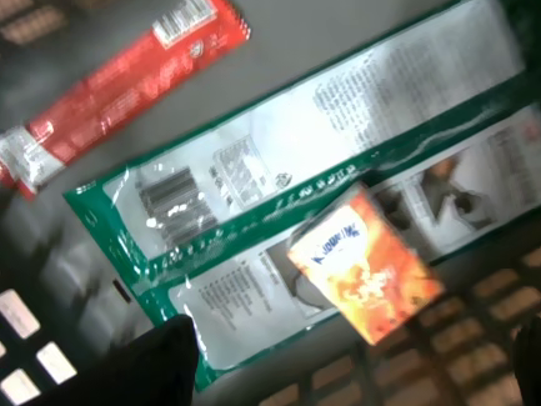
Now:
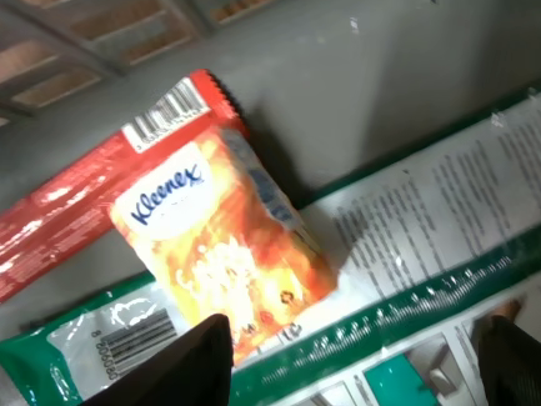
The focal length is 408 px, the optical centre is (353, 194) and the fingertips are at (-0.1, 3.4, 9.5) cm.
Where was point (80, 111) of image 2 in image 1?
[118, 15]
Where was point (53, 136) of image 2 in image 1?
[98, 35]
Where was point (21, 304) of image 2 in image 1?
[82, 166]
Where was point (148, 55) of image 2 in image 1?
out of view
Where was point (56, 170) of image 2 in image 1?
[100, 61]
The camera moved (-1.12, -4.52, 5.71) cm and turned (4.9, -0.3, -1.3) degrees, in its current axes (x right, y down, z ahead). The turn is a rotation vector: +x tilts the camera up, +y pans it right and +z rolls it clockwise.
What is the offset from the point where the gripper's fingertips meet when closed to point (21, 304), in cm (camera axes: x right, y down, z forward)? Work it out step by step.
In image 1: (82, 166)
Lens distortion: small
Corrected for the turn = (82, 166) rotated by (-4.9, 0.3, 1.3) degrees = (86, 195)
Disparity in y = 195 - 304 = -109 px
Pixels from centre = 195 - 194 = 1 px
Depth = (focal length * move down - pixels from centre * move ahead) / disparity = (408 * (-4.52) - 1 * 5.71) / (-109) = (-1844.16 - 5.71) / (-109) = -1849.87 / (-109) = 17.0 cm
Right of the camera ≈ -14.1 cm
Down from the camera ≈ 4.7 cm
Offset = (right, down, depth) - fingertips = (-14.1, 4.7, 17.0) - (-0.1, 3.4, 9.5) = (-14.0, 1.3, 7.5) cm
Is that point where the fingertips would close? no
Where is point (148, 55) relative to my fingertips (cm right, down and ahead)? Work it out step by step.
In image 1: out of view, so can't triangulate
Depth by eye ≈ 14.8 cm
Right of the camera ≈ -7.6 cm
Down from the camera ≈ -5.1 cm
Offset = (right, down, depth) - fingertips = (-7.6, -5.1, 14.8) - (-0.1, 3.4, 9.5) = (-7.5, -8.5, 5.3) cm
Is that point where the fingertips would close? no
